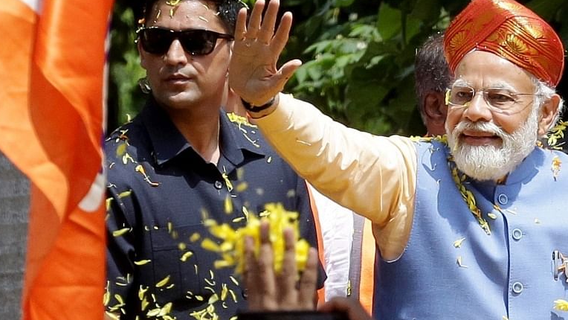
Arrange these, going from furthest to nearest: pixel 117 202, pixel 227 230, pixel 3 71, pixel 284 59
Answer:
1. pixel 284 59
2. pixel 117 202
3. pixel 3 71
4. pixel 227 230

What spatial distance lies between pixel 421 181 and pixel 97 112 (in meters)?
1.28

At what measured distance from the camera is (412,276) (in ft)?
26.5

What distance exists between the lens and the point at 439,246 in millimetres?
8104

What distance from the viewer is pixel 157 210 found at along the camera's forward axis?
28.5 ft

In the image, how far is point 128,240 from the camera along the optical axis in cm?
861

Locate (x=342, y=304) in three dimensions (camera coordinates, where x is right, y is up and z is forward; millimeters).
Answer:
(76, -187, 3958)

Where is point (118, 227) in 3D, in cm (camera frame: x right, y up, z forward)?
(-47, -19, 861)

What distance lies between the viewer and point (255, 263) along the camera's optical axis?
3.84 m

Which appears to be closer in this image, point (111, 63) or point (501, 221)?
point (501, 221)

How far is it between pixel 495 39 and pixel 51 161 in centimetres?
182

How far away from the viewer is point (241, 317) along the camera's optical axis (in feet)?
13.1

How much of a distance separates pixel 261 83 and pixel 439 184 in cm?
106

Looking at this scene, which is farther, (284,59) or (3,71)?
(284,59)

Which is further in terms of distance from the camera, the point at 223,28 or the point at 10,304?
the point at 223,28

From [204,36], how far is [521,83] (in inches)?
45.4

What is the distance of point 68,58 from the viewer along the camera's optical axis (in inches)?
287

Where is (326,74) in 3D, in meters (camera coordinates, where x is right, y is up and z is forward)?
(0.21, 0.42, 15.04)

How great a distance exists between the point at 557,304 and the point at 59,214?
1.74m

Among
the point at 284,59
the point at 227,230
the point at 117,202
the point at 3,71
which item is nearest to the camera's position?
the point at 227,230

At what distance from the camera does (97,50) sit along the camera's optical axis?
24.4 feet

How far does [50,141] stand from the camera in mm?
7169

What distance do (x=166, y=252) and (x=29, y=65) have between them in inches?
56.8
